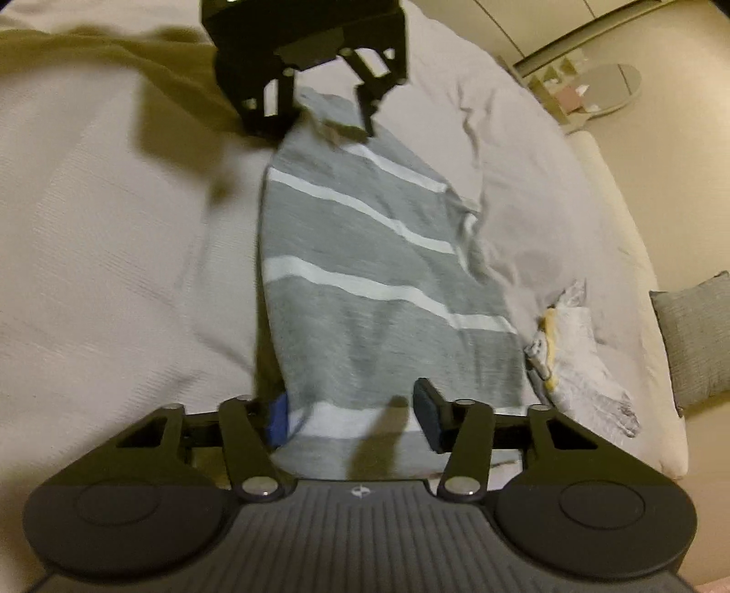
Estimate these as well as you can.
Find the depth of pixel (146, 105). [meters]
0.158 m.
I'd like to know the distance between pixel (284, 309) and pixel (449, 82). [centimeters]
51.9 cm.
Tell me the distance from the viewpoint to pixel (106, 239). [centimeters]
12.7 cm.
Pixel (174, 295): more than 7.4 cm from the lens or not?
Yes.
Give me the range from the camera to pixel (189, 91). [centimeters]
18.8 cm.
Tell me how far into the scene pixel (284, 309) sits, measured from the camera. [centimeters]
16.3 cm.
